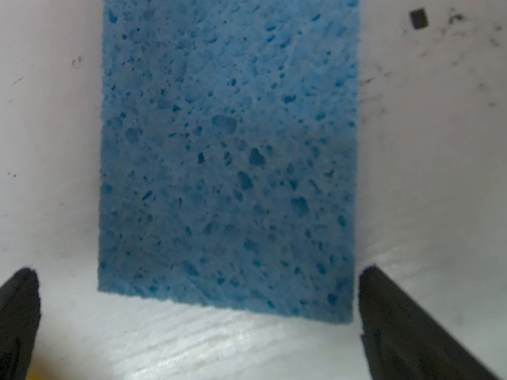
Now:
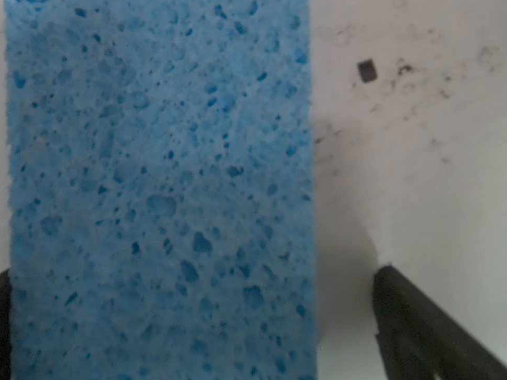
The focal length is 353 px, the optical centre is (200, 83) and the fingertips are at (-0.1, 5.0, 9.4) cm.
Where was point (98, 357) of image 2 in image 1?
[167, 244]
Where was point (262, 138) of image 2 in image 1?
[314, 70]
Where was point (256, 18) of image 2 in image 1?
out of view
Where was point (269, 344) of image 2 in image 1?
[312, 248]
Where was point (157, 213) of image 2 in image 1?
[220, 131]
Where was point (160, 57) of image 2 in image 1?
[228, 0]
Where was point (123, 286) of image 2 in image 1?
[189, 188]
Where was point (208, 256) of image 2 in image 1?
[262, 169]
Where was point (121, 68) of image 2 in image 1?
[195, 8]
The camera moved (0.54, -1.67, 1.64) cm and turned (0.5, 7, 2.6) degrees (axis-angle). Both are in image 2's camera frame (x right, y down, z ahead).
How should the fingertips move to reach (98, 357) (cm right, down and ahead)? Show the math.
Match in image 1: (167, 244)
Lens distortion: small
With the camera's turn undone = (167, 244) rotated by (-0.5, -7, -2.6) degrees = (130, 253)
Shift in y = 253 - 357 = -104 px
Pixels from centre = 253 - 83 = 170 px
Depth = (focal length * move down - pixels from centre * move ahead) / shift = (353 * (-1.67) - 170 * 1.64) / (-104) = (-589.51 - 278.8) / (-104) = -868.31 / (-104) = 8.3 cm
Right of the camera: about -2.4 cm
Down from the camera: about 6.1 cm
From the fingertips = (right, down, depth) - fingertips = (-2.4, 6.1, 8.3) - (-0.1, 5.0, 9.4) = (-2.3, 1.1, -1.1) cm
Is that point where the fingertips would close? maybe
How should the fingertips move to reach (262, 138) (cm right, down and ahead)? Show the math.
Match in image 1: (314, 70)
Lens distortion: small
With the camera's turn undone = (314, 70) rotated by (-0.5, -7, -2.6) degrees = (267, 69)
Shift in y = 69 - 138 = -69 px
Pixels from centre = 69 - 83 = -14 px
Depth = (focal length * move down - pixels from centre * move ahead) / shift = (353 * (-1.67) - (-14) * 1.64) / (-69) = (-589.51 - (-22.96)) / (-69) = -566.55 / (-69) = 8.2 cm
Right of the camera = (x - centre x) * depth / focal length = (262 - 200) * 8.2 / 353 = 1.4 cm
Down from the camera = (y - centre y) * depth / focal length = (138 - 83) * 8.2 / 353 = 1.3 cm
From the fingertips = (right, down, depth) - fingertips = (1.4, 1.3, 8.2) - (-0.1, 5.0, 9.4) = (1.5, -3.7, -1.2) cm
Is that point where the fingertips would close? no
